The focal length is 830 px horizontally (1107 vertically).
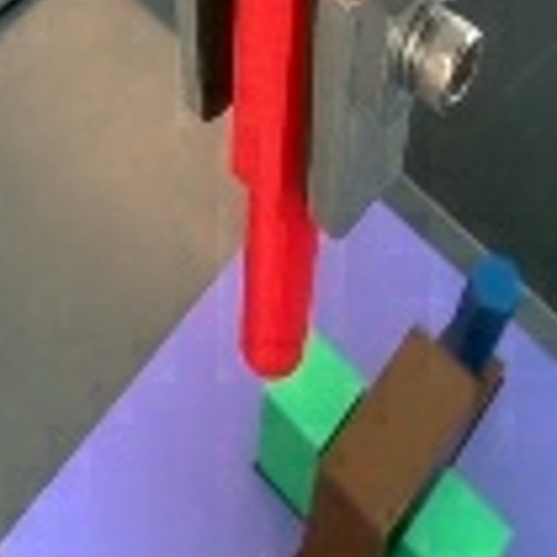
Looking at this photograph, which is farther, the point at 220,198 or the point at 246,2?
the point at 220,198

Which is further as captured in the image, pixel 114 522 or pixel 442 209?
pixel 442 209

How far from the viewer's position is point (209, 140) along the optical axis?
1.704 ft

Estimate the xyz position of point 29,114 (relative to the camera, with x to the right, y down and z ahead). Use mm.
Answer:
(-157, -78, 516)

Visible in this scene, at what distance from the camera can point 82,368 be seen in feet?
1.470

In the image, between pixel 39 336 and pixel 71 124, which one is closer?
pixel 39 336

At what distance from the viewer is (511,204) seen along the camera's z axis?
1.573 feet

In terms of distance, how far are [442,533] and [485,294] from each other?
78 millimetres

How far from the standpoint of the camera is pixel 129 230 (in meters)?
0.487

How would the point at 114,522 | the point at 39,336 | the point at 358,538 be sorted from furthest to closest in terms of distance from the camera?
the point at 39,336, the point at 114,522, the point at 358,538

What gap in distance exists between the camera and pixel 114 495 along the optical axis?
36.4cm

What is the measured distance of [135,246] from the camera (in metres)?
0.482

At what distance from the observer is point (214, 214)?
49.7 cm

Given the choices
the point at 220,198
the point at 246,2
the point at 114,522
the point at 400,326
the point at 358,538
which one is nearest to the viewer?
the point at 246,2

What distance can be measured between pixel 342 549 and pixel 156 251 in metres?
0.211

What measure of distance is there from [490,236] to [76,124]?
259 mm

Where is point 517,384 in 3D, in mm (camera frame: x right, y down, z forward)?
(115, 39, 404)

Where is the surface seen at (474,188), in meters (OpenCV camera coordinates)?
(0.115, -0.040, 0.493)

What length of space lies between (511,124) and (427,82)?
36.1 centimetres

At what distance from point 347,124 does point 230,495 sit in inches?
10.29

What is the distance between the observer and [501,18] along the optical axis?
17.20 inches

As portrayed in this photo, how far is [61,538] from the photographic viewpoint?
354 millimetres

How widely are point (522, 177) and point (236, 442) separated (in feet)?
0.670
